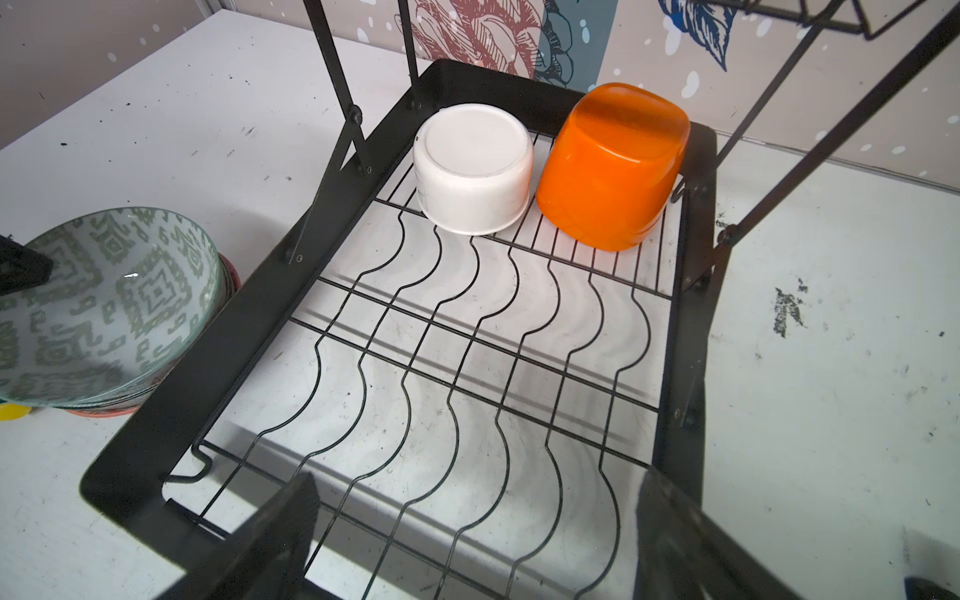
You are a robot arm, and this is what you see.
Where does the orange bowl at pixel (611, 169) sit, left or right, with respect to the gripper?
Right
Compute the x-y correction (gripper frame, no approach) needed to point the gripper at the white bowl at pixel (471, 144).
Left 1 millimeter and up 66 millimeters
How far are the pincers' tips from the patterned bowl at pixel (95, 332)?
About 291 millimeters
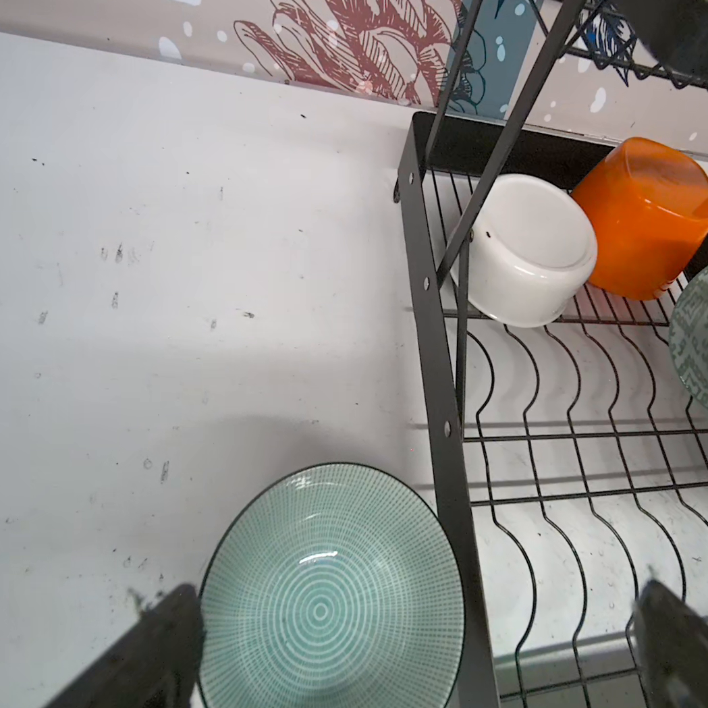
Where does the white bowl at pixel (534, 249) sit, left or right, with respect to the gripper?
Right
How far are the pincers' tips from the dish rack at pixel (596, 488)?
About 265 millimeters
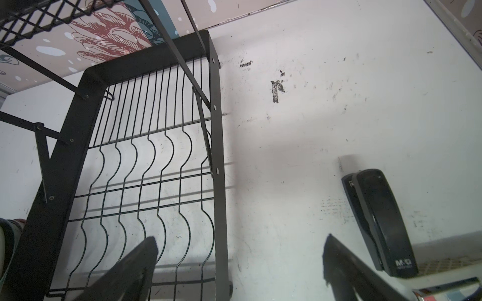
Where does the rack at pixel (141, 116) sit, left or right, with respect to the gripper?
Left
